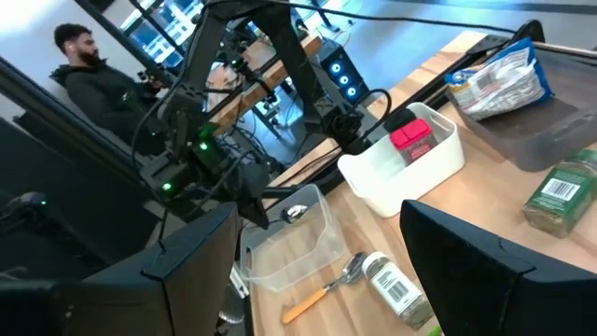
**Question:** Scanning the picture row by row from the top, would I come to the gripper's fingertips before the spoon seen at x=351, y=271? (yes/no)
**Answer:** Yes

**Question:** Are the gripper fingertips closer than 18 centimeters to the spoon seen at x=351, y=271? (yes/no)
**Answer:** No

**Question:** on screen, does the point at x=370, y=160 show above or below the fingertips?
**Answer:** Above

